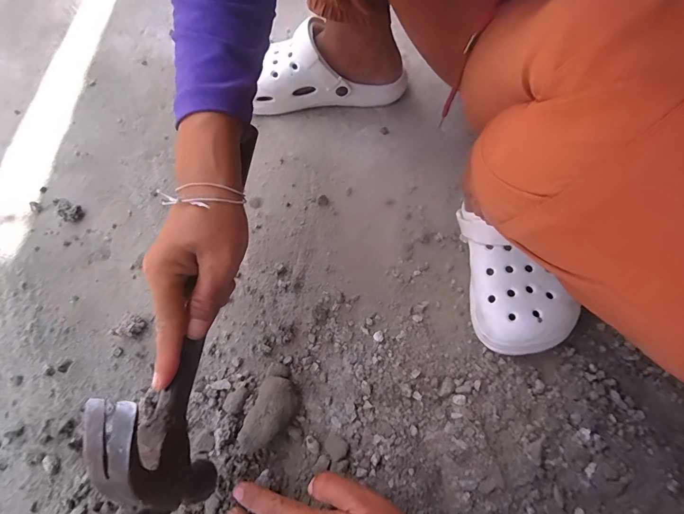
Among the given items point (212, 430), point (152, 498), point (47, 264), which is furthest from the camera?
point (47, 264)

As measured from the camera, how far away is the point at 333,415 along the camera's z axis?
0.35m

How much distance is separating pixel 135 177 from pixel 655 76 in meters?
0.50

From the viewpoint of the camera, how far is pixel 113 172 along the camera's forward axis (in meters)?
0.47

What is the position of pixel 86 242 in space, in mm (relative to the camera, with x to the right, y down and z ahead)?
(-287, -17, 425)

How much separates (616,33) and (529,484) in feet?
1.18

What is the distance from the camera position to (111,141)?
48.5cm

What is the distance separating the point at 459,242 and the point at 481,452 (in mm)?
219

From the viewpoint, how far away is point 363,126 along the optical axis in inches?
20.07

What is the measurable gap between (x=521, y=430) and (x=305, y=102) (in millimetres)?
450

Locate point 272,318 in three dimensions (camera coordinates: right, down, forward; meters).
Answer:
(-0.072, 0.064, 0.391)

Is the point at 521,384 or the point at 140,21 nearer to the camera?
the point at 521,384

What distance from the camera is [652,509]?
11.97 inches

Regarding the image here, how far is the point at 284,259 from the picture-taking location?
1.377 ft

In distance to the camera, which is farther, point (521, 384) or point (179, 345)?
point (521, 384)

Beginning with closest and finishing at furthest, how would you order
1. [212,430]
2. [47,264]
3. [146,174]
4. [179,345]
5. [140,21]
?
[179,345], [212,430], [47,264], [146,174], [140,21]

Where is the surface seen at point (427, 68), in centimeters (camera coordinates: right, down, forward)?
(12.7, -27.9, 55.9)

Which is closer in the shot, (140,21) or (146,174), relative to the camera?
(146,174)

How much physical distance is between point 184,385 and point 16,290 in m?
0.27

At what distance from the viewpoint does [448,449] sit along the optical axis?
339 millimetres

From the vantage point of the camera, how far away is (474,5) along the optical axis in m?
0.32

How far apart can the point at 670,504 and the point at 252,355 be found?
374 millimetres

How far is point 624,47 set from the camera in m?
0.10
